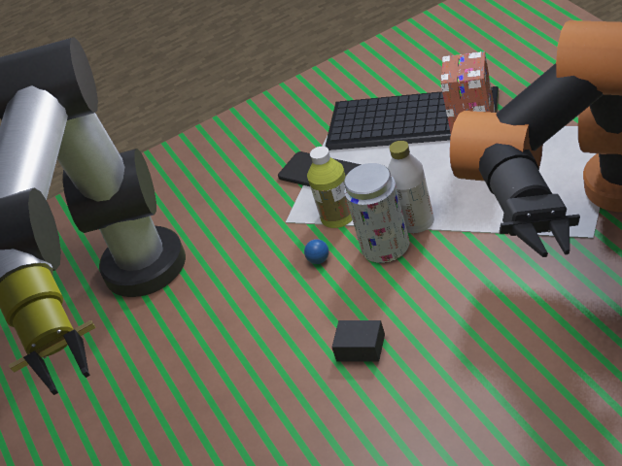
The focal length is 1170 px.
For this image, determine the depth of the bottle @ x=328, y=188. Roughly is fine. The camera is 1.9 m from the bottle @ x=328, y=188.
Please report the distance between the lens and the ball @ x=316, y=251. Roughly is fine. That's 1.9 m.
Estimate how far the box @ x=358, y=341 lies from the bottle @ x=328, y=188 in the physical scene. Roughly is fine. About 0.3 m, straight-line.
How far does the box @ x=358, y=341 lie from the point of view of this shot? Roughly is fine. 1.7 m from the camera.
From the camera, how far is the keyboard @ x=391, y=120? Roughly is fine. Estimated at 2.1 m.
